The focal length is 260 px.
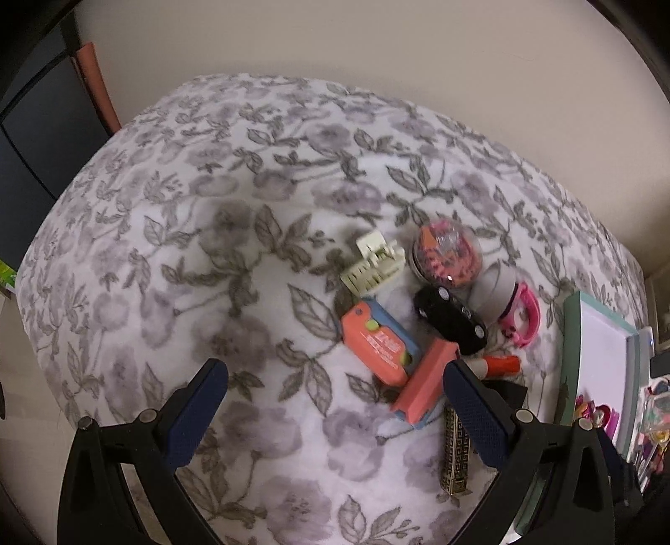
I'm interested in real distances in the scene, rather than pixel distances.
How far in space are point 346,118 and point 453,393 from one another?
38.2 cm

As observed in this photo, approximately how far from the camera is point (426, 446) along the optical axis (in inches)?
6.87

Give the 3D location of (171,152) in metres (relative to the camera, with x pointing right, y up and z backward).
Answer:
(-0.252, 0.210, -0.300)

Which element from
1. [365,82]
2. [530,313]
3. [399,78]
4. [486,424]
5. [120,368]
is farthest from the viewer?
[365,82]

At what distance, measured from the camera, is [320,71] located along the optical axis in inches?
14.83

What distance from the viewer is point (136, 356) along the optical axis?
189mm

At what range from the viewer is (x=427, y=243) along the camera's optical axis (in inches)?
8.33

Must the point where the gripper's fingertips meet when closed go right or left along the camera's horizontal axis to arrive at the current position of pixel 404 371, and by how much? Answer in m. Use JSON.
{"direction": "right", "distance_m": 0.053}

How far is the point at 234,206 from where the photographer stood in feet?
0.792

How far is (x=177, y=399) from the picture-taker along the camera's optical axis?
73mm

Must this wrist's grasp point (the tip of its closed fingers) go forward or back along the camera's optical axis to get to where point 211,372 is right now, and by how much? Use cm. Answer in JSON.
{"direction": "back", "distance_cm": 3.8}

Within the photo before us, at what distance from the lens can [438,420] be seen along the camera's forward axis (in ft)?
0.601

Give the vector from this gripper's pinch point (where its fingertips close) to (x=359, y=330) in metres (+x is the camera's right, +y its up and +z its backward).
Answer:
(0.019, 0.003, -0.059)

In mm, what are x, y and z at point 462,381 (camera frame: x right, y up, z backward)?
(52, -38, -91)

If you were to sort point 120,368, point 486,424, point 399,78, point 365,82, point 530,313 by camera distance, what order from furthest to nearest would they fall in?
1. point 365,82
2. point 399,78
3. point 530,313
4. point 120,368
5. point 486,424

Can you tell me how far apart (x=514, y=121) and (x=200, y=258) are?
52.2cm

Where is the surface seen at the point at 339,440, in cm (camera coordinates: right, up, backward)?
(0.5, -11.9, -17.6)

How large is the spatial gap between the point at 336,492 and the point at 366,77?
1.950 feet

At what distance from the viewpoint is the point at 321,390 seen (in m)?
0.192

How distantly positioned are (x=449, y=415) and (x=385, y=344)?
0.280 feet

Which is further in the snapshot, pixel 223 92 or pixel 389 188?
pixel 223 92

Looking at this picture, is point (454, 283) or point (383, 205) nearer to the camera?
point (454, 283)

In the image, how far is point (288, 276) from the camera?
227 millimetres

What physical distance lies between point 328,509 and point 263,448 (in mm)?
77

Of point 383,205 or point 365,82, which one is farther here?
point 365,82

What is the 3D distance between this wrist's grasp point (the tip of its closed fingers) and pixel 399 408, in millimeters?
73

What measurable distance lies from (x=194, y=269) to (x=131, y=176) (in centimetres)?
24.6
